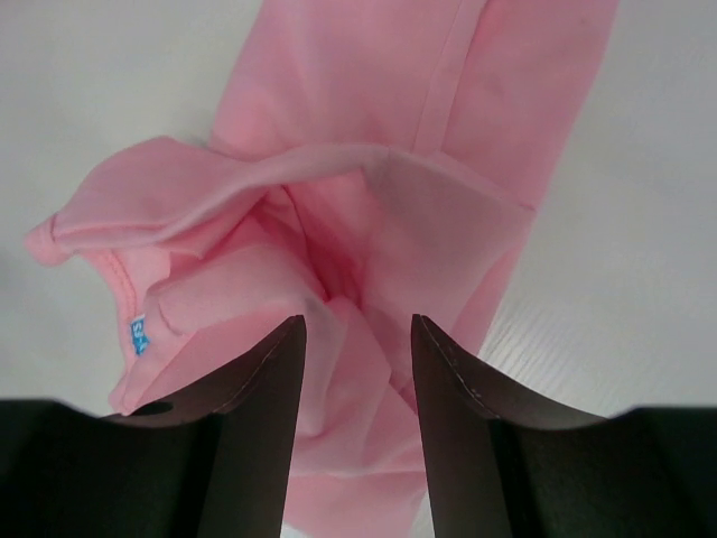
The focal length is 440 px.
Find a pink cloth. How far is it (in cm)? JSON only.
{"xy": [407, 229], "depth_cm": 16.5}
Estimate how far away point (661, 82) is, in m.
0.197
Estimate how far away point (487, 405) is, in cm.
7.5
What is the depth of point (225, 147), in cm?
21.5
